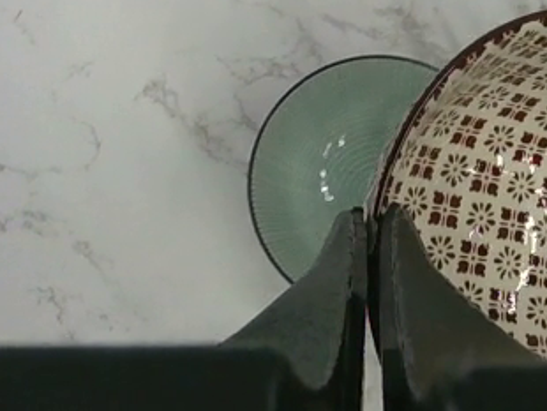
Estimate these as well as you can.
How far is it from the point at <505, 194> over to the point at <288, 57>, in cm? Round it.
20
How far is it from the point at <147, 323> over to the point at <39, 97>, in cm? Round it.
13
How far is it from the point at <196, 246> over to the point at <533, 207>, in cm? Round it.
20
Depth to the point at <427, 223>, please. I need it in cm. Round it.
18
